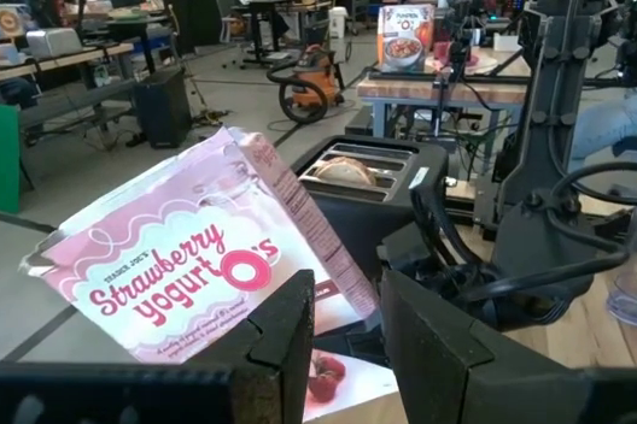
How much farther forward along the gripper's pointing direction is the red fruit at (327, 386) than the fingertips? In m, please. ~0.175 m
From the jaws, how far left or right is the red fruit at (327, 386)? In m, please. left 0.002 m
